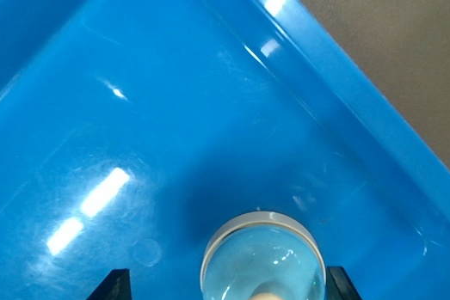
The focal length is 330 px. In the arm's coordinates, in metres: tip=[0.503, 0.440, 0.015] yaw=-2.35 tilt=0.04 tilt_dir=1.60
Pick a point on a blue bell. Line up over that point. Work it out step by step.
Blue bell: at (263, 278)
Where the gripper would land: (227, 273)
Gap right in the picture ≈ 0.017 m
Gap up in the picture ≈ 0.007 m
Picture right, in the arm's axes = (cos(yaw), sin(yaw)) = (cos(-2.35), sin(-2.35)) = (-0.703, -0.711)
Picture up, in the arm's axes = (-sin(yaw), cos(yaw)) = (0.711, -0.703)
Move = gap right × picture right + gap up × picture up = 0.017 × (-0.703, -0.711) + 0.007 × (0.711, -0.703) = (-0.007, -0.017) m
New position = tip + move = (0.503, 0.440) + (-0.007, -0.017) = (0.496, 0.423) m
Length of the move = √((-0.007)² + (-0.017)²) = 0.018 m
Already lined up (within 0.02 m)? 0.018 < 0.02, so yes
